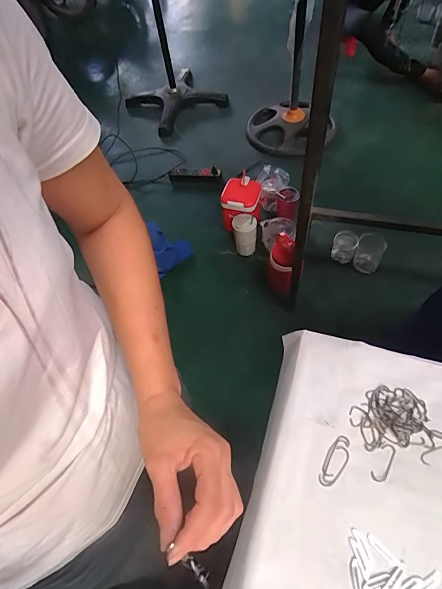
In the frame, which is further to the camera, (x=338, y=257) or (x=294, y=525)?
(x=338, y=257)

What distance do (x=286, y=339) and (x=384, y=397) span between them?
0.477ft

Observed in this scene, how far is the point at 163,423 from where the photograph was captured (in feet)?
1.007

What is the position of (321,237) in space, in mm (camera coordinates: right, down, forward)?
(417, -239, 1559)

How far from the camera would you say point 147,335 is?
352 mm

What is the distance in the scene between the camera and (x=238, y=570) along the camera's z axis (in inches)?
14.88

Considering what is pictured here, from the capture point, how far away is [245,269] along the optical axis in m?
1.560

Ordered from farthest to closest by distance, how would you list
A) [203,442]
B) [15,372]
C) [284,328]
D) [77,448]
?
[284,328] → [77,448] → [203,442] → [15,372]

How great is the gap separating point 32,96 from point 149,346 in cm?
21.3

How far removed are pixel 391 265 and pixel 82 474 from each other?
4.705ft

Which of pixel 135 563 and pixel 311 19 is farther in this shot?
pixel 311 19

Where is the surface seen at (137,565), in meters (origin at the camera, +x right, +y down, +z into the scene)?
(-0.120, 0.391, 0.540)

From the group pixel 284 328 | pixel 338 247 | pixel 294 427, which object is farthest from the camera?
pixel 338 247

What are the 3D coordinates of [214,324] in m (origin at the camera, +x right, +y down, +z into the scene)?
(-0.023, 0.111, 1.409)

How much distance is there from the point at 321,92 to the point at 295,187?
2.397ft

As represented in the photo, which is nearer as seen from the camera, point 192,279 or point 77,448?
point 77,448

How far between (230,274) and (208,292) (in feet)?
0.403

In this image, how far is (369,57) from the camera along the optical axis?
91.10 inches

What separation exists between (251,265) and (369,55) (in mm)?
1731

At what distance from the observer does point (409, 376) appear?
18.06 inches

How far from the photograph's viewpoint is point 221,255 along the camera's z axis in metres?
1.629

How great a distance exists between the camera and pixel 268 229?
157.4 centimetres

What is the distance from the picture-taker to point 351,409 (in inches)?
17.55
